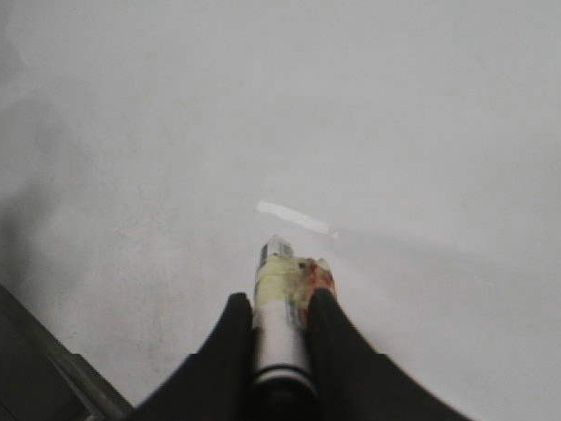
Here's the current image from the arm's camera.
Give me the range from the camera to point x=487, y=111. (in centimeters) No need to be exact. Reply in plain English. The distance from the camera to point x=487, y=111 is 21 centimeters.
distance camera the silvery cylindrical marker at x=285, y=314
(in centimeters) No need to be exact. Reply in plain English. From the viewpoint of this photo, the silvery cylindrical marker at x=285, y=314 is 11 centimeters away.
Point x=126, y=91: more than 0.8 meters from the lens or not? No
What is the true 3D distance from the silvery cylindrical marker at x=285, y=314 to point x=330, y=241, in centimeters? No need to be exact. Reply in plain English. The distance of the silvery cylindrical marker at x=285, y=314 from point x=330, y=241 is about 15 centimeters.
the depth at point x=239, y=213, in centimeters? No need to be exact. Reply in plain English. Seen from the camera, point x=239, y=213 lies at a depth of 29 centimeters.
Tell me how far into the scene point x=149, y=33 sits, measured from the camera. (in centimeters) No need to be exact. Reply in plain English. Point x=149, y=33 appears at a camera distance of 37 centimeters.
